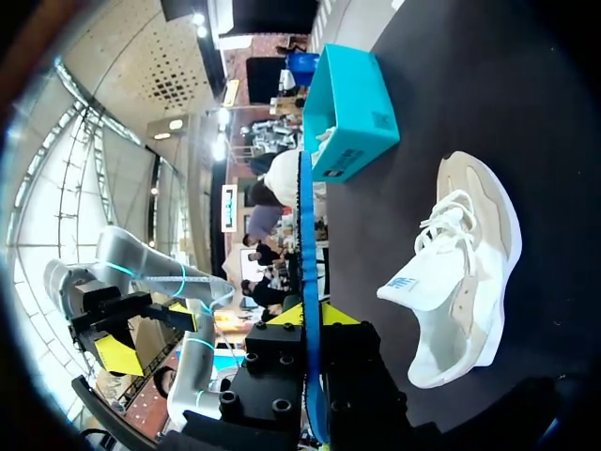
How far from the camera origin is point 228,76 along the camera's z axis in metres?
4.31

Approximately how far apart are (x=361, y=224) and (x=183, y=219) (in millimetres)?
6927

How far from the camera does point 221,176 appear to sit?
6075mm

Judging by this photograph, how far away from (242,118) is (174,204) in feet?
11.79

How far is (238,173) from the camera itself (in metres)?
6.15

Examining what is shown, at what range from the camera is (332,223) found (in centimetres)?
85.2

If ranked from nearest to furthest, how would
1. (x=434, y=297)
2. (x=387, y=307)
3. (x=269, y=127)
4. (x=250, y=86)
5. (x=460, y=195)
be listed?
(x=434, y=297), (x=460, y=195), (x=387, y=307), (x=269, y=127), (x=250, y=86)

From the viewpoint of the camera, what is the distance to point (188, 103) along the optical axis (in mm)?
4414

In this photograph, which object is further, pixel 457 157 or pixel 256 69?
pixel 256 69

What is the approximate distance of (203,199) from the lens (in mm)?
6027

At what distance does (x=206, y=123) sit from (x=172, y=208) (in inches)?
118.16

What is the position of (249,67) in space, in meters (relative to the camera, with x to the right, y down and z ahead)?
(-1.858, -4.728, 4.023)

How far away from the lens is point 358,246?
23.76 inches

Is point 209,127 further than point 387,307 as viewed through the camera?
Yes

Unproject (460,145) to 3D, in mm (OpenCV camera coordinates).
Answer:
(214, -125, 209)

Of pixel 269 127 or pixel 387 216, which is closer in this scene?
pixel 387 216

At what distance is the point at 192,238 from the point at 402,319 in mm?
7180

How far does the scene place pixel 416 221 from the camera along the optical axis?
0.34 m

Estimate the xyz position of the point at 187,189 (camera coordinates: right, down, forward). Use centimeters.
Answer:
(-427.1, -140.9, 561.0)

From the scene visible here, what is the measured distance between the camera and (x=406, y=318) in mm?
356

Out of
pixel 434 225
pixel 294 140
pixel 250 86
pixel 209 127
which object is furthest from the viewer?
pixel 209 127

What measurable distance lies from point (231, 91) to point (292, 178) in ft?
18.67

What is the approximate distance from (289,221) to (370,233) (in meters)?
2.17
